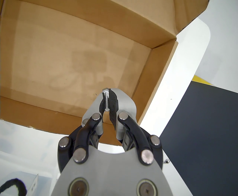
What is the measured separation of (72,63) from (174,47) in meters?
0.185

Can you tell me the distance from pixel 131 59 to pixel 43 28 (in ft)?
0.579

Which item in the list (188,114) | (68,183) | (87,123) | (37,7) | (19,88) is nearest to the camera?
(68,183)

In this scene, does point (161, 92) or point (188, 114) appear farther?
point (188, 114)

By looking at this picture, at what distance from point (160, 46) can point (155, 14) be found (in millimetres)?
53

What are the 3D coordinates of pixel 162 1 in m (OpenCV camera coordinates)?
(0.081, -0.153, 0.130)

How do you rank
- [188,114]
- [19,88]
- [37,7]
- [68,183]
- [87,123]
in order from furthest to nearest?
[188,114]
[19,88]
[37,7]
[87,123]
[68,183]

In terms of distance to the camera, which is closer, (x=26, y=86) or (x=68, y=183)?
(x=68, y=183)

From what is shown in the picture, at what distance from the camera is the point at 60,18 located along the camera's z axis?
155 mm

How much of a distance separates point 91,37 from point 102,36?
0.069 feet

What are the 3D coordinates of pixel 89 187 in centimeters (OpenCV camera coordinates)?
(-1.2, 4.9, 4.4)

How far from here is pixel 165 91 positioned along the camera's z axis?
0.725ft

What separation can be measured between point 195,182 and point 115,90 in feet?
3.104

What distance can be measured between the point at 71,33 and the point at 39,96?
0.151 m

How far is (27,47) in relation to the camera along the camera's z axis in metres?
0.165

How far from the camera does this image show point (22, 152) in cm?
24.9

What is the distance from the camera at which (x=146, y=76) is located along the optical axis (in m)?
0.178

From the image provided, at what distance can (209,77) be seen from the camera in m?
1.009

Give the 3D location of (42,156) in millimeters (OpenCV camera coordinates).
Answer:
(-216, 189, 260)

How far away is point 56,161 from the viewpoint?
0.272 meters

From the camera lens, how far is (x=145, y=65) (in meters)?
0.189

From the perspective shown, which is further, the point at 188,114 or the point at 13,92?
the point at 188,114

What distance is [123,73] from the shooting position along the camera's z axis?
196 millimetres
